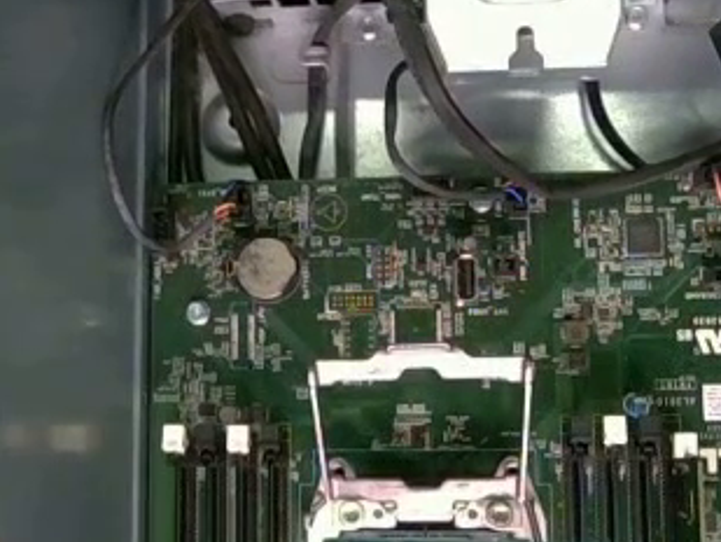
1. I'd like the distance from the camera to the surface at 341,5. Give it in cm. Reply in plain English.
The depth of the surface at 341,5 is 30.9 cm.
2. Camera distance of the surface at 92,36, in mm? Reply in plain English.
The z-distance from the camera to the surface at 92,36 is 265 mm.
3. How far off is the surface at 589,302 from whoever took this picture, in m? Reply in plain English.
The distance between the lens and the surface at 589,302 is 0.299 m.
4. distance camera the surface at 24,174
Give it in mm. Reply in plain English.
Measured from the camera, the surface at 24,174 is 213 mm away.
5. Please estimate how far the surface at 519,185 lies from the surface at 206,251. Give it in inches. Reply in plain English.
Going straight from the surface at 519,185 to the surface at 206,251 covers 4.2 in.
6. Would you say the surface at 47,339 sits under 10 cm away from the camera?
no
